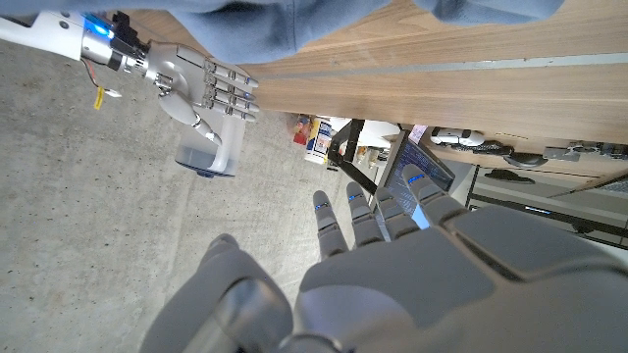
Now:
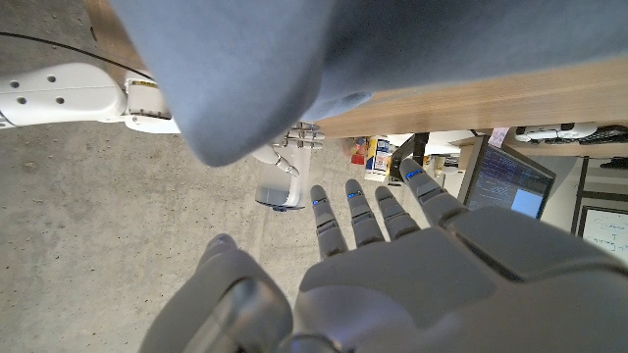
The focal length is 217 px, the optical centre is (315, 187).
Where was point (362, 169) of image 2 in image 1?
[303, 149]
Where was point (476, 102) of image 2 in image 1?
[401, 94]
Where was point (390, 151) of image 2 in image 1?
[330, 135]
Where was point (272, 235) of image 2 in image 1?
[198, 205]
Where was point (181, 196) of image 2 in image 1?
[73, 144]
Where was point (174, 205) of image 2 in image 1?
[61, 154]
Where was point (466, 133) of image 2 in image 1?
[395, 128]
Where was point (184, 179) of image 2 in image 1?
[80, 124]
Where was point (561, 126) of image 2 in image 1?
[462, 134]
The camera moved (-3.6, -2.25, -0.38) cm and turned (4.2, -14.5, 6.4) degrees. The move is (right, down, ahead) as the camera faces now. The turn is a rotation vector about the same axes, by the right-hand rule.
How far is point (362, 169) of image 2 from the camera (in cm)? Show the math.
In image 1: (303, 149)
Lens distortion: small
With the camera's turn undone = (303, 149) rotated by (-4.2, 14.5, -6.4) degrees = (355, 163)
Disparity in x = 355 − 362 = -7 px, too small to triangulate
Estimated depth ≈ 136.5 cm
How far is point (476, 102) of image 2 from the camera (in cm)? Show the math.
In image 1: (401, 94)
Lens distortion: small, but non-square pixels can throw off triangulation
Estimated depth ≈ 40.7 cm
